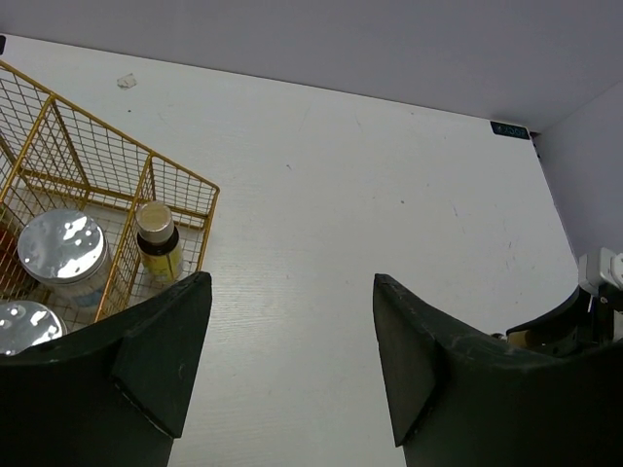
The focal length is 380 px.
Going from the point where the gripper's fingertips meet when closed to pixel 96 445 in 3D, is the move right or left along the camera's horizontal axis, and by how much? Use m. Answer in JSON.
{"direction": "left", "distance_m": 0.035}

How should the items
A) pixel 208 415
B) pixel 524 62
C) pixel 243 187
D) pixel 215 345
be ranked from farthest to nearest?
pixel 524 62 → pixel 243 187 → pixel 215 345 → pixel 208 415

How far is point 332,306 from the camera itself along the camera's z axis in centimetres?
54.4

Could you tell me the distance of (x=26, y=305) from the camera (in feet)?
0.865

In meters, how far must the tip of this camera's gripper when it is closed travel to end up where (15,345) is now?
0.221

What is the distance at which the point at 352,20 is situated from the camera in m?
0.557

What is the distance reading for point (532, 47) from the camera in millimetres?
638

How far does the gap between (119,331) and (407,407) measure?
0.241 ft

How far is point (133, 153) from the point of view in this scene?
523 millimetres

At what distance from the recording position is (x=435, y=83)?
0.701 meters

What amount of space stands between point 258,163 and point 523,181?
564 millimetres

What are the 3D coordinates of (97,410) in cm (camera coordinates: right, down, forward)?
(-3.9, 3.3, 7.1)

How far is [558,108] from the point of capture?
0.809 m

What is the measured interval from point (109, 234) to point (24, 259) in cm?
20.3

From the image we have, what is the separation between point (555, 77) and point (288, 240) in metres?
0.607

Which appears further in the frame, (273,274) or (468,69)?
(468,69)

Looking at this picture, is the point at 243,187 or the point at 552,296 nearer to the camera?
the point at 243,187

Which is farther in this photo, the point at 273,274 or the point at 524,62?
the point at 524,62

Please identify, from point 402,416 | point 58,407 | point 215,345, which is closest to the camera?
point 58,407

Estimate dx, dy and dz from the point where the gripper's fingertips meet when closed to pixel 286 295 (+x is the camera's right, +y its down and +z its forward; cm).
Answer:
(-1.9, 6.3, 37.7)

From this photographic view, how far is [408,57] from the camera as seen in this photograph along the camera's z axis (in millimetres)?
634

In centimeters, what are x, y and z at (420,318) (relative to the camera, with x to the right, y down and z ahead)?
(2.9, 2.1, 9.6)

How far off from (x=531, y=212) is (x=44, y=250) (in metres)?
0.811

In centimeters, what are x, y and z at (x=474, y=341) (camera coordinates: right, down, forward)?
(3.6, 2.2, 8.1)

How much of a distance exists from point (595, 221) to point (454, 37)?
0.494 metres

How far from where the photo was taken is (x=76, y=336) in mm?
86

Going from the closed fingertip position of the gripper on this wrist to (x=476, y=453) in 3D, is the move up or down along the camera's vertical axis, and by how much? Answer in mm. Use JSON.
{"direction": "down", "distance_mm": 20}
